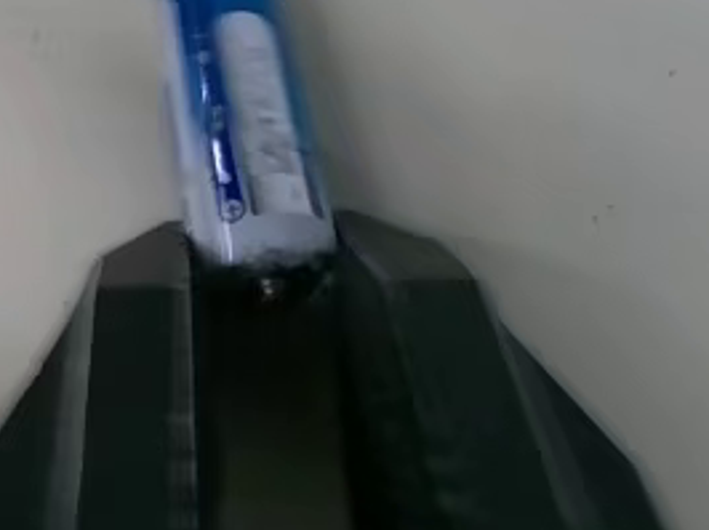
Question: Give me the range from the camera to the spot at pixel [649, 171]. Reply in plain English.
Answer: Roughly 11.3 centimeters.

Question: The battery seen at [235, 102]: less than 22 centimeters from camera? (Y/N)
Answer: Y

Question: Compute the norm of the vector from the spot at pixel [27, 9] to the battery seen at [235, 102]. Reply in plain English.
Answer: I get 3.6 centimeters.

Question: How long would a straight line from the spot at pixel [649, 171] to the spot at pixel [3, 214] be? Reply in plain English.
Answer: ~6.6 centimeters

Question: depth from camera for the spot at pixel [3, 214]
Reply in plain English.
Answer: 10.3 centimeters, roughly.

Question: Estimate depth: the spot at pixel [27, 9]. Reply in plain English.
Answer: Depth: 11.5 centimeters.

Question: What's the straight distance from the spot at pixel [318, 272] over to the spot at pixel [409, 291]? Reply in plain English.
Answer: It's about 1.5 centimeters.

